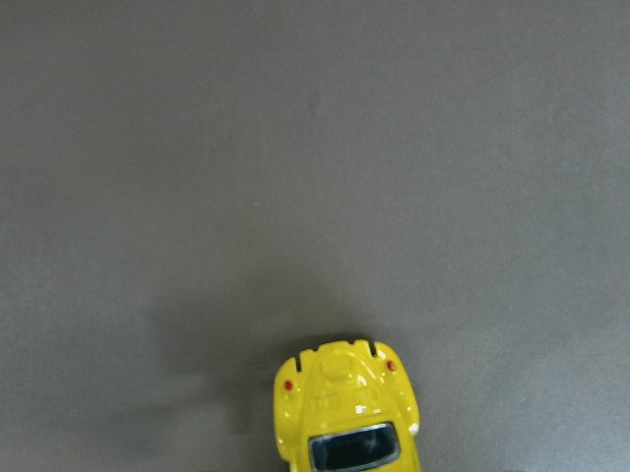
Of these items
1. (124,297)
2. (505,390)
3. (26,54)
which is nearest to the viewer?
(26,54)

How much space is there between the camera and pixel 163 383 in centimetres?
15.6

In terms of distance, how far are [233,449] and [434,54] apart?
151mm

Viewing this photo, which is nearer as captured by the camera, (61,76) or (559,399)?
(61,76)

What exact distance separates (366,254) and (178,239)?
60 mm

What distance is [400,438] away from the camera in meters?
0.132

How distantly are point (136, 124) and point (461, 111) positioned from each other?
97 millimetres

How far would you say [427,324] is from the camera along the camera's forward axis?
0.160 metres

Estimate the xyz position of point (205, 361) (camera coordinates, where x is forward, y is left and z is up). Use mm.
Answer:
(155, 38, -43)

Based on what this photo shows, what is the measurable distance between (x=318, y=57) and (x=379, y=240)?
59mm

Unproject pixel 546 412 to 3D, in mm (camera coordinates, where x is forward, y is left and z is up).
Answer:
(177, -90, -69)

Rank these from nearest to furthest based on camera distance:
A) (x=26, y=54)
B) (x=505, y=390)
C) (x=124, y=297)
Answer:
(x=26, y=54), (x=124, y=297), (x=505, y=390)

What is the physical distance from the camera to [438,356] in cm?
16.4

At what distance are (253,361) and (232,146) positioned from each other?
7.4cm

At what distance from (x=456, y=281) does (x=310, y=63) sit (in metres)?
0.086

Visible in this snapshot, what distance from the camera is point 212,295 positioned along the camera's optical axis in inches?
5.85

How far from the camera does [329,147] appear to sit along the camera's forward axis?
5.46 inches

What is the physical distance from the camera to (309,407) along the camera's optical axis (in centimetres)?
13.6

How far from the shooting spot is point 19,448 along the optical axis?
0.158m

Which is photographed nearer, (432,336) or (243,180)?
(243,180)

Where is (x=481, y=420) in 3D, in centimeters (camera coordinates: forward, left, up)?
(17.4, -6.4, -7.1)

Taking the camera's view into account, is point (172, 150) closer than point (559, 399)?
Yes

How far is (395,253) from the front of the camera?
0.495 feet
